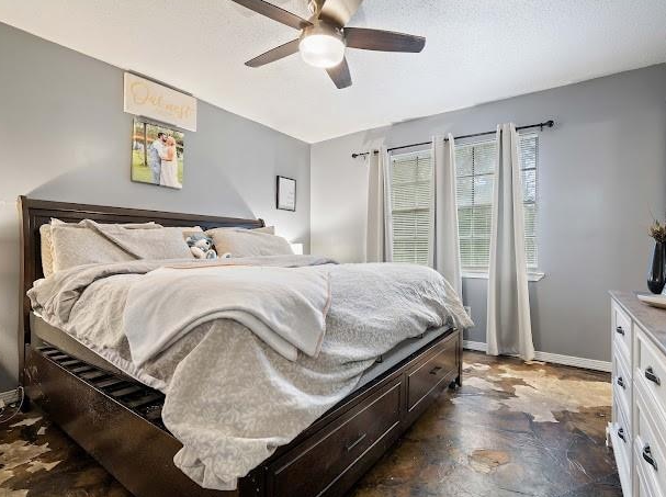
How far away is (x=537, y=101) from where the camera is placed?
3.15m

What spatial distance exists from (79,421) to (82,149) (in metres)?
1.93

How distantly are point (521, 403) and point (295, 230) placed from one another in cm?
305

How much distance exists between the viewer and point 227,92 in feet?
10.4

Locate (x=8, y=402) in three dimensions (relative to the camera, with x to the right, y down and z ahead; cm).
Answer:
(-203, 96, 219)

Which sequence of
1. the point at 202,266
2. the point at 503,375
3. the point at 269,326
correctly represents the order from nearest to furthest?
the point at 269,326 < the point at 202,266 < the point at 503,375

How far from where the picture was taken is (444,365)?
2177 mm

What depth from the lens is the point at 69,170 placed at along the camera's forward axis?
97.9 inches

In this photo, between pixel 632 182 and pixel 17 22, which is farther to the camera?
pixel 632 182

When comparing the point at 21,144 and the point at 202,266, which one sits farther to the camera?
the point at 21,144

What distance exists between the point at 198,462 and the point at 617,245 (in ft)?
10.8

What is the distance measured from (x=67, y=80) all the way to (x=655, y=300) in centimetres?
356

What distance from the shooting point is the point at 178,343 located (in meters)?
0.99

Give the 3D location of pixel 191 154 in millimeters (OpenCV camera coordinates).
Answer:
(-1313, -875, 3249)

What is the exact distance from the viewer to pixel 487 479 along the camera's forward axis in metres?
1.48

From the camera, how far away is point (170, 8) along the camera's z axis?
206 centimetres

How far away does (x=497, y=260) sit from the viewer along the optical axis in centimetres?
321

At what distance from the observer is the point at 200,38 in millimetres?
2355

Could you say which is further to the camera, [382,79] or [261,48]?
[382,79]

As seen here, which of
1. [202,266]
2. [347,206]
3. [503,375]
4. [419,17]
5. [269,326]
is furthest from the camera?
[347,206]

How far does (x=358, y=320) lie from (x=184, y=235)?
77.7 inches

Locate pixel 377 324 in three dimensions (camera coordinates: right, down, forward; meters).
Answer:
(0.19, 0.32, 1.47)

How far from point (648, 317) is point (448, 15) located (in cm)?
194
